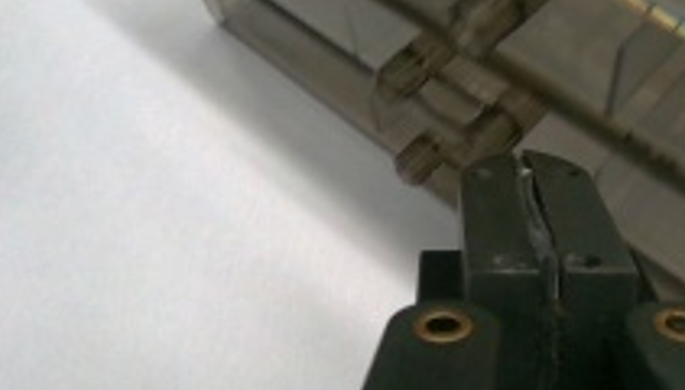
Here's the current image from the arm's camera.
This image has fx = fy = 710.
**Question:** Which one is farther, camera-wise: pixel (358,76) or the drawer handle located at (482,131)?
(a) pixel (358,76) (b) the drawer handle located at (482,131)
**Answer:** (a)

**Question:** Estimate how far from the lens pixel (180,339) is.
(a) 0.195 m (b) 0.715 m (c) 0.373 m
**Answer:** (a)

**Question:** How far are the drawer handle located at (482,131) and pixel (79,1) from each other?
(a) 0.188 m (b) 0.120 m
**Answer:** (a)

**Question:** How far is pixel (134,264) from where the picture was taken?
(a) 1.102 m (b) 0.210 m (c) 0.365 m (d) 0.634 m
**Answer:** (b)

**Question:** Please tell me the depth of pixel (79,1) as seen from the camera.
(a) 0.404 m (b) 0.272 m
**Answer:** (b)

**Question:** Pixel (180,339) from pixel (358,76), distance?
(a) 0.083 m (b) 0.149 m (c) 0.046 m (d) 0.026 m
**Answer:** (a)

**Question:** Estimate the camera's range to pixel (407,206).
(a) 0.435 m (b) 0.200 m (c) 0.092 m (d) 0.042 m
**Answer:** (b)

